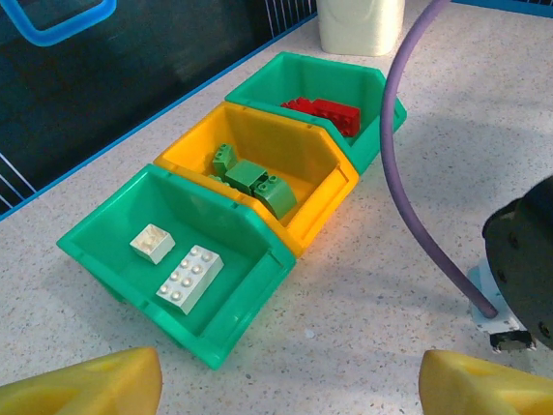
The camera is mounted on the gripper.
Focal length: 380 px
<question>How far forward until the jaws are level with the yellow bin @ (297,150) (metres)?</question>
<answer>~0.344 metres</answer>
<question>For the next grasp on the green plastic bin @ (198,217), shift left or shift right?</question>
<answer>left</answer>
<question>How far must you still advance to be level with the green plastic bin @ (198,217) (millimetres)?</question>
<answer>~287 millimetres</answer>
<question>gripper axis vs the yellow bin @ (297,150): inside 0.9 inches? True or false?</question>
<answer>false</answer>
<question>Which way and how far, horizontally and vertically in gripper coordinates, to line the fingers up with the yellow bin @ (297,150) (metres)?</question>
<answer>0.008 metres to the right, 0.036 metres down</answer>
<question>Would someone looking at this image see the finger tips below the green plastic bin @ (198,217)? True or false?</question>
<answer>true</answer>
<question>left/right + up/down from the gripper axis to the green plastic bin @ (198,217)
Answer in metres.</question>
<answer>0.095 metres to the left, 0.092 metres down</answer>
